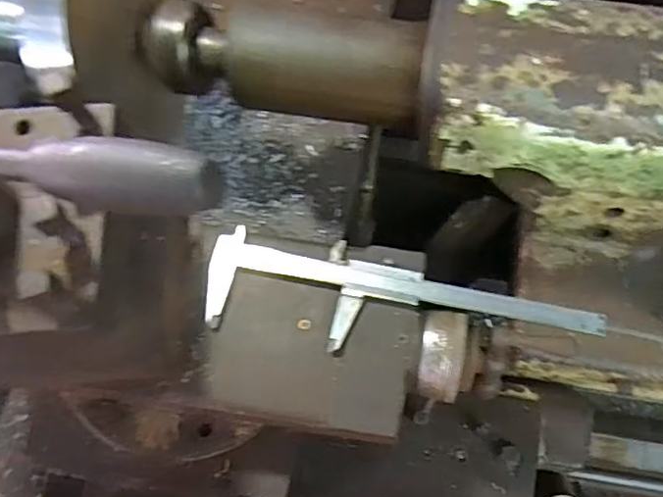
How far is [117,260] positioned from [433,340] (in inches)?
8.68

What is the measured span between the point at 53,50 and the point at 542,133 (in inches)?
11.79

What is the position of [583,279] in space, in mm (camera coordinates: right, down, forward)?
(221, 28, 477)

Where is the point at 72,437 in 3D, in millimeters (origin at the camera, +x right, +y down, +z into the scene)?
(-204, 153, 466)

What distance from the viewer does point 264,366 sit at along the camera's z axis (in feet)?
1.336

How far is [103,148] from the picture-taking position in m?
0.241

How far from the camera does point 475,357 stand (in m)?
0.392

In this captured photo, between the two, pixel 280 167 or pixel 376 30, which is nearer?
pixel 376 30

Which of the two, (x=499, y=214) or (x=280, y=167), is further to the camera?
(x=499, y=214)

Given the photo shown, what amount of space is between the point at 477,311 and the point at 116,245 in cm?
25.3

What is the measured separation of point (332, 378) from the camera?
39.5 centimetres

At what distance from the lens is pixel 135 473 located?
17.81 inches

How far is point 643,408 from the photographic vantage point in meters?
0.510

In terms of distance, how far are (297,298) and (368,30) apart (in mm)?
185

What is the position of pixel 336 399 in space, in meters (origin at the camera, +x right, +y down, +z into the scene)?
(0.004, 0.106, 0.389)

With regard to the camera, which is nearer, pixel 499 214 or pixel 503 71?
pixel 503 71

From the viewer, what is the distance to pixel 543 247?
496mm

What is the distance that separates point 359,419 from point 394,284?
0.327 feet

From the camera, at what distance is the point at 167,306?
0.408 metres

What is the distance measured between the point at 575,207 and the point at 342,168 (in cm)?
21.3

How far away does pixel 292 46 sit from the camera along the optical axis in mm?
397

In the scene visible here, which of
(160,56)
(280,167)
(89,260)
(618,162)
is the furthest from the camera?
(280,167)

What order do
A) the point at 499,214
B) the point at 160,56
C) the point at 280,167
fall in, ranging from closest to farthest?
1. the point at 160,56
2. the point at 280,167
3. the point at 499,214
